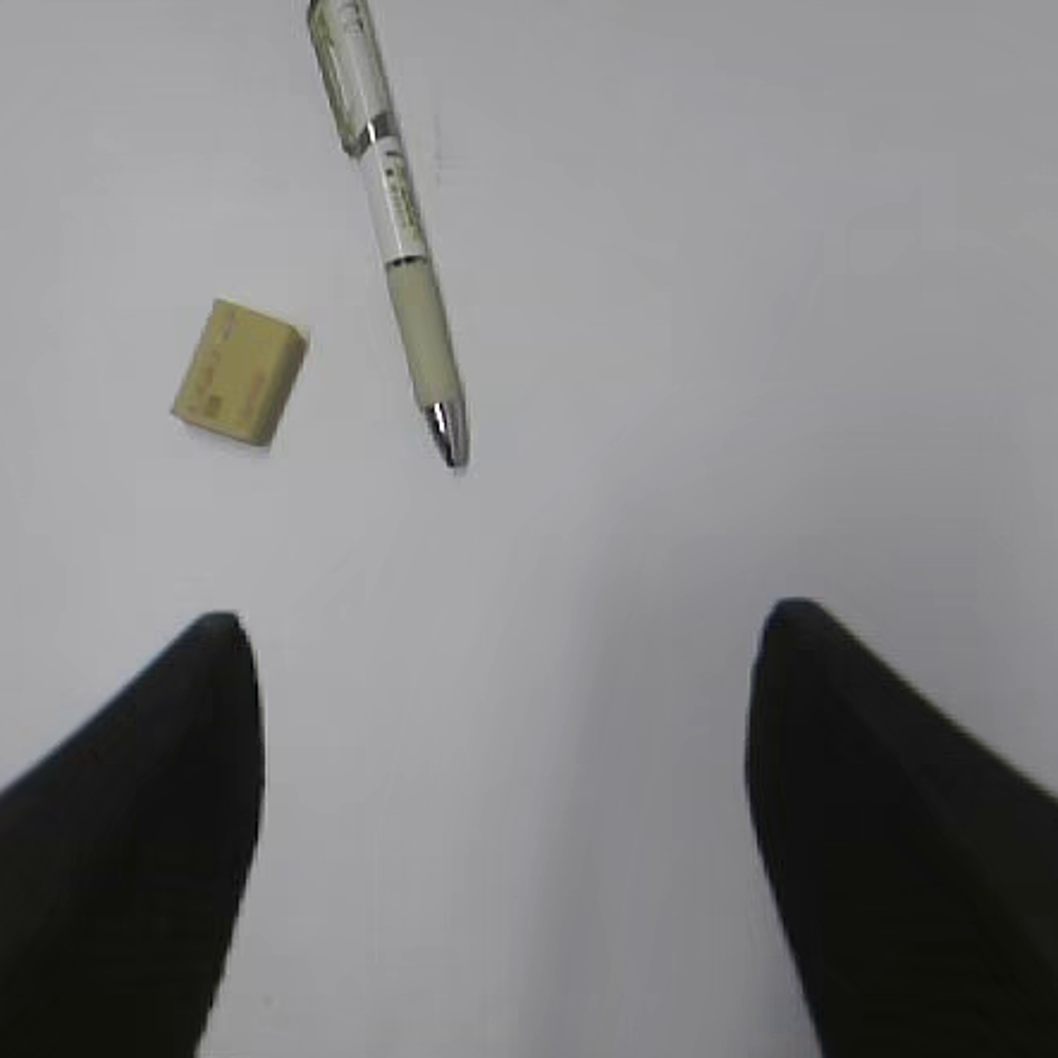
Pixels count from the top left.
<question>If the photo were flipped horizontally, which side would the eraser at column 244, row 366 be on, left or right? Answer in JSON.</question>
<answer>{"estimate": "right"}</answer>
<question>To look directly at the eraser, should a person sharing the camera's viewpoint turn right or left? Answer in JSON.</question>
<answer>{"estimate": "left"}</answer>
